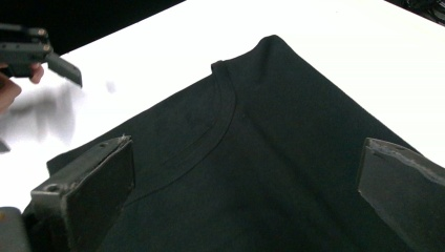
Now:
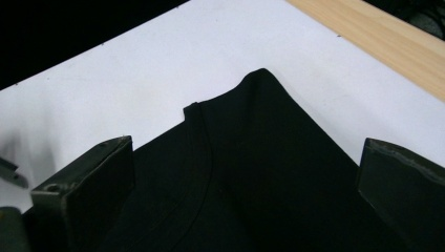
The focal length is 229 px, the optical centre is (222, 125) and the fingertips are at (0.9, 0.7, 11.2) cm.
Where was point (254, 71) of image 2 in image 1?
[267, 37]
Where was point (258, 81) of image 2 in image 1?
[270, 46]
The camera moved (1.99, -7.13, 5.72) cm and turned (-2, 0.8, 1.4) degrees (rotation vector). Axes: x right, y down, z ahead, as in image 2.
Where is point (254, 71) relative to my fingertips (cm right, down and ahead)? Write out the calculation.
Match in image 1: (267, 37)
Lens distortion: small
With the camera's turn undone = (267, 37) rotated by (2, -0.8, -1.4) degrees = (262, 27)
Parallax in y = 27 - 71 = -44 px
Pixels from centre = 27 - 125 = -98 px
Depth = (focal length * move down - pixels from centre * move ahead) / parallax = (229 * (-7.13) - (-98) * 5.72) / (-44) = (-1632.77 - (-560.56)) / (-44) = -1072.21 / (-44) = 24.4 cm
Right of the camera = (x - centre x) * depth / focal length = (254 - 222) * 24.4 / 229 = 3.4 cm
Down from the camera = (y - centre y) * depth / focal length = (71 - 125) * 24.4 / 229 = -5.8 cm
Offset = (right, down, depth) - fingertips = (3.4, -5.8, 24.4) - (0.9, 0.7, 11.2) = (2.5, -6.5, 13.2) cm
Between the fingers? no
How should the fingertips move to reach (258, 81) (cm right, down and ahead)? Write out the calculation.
Match in image 1: (270, 46)
Lens distortion: small
With the camera's turn undone = (270, 46) rotated by (2, -0.8, -1.4) degrees = (265, 36)
Parallax in y = 36 - 81 = -45 px
Pixels from centre = 36 - 125 = -89 px
Depth = (focal length * move down - pixels from centre * move ahead) / parallax = (229 * (-7.13) - (-89) * 5.72) / (-45) = (-1632.77 - (-509.08)) / (-45) = -1123.69 / (-45) = 25.0 cm
Right of the camera = (x - centre x) * depth / focal length = (258 - 222) * 25.0 / 229 = 3.9 cm
Down from the camera = (y - centre y) * depth / focal length = (81 - 125) * 25.0 / 229 = -4.8 cm
Offset = (right, down, depth) - fingertips = (3.9, -4.8, 25.0) - (0.9, 0.7, 11.2) = (3.0, -5.5, 13.8) cm
Between the fingers? no
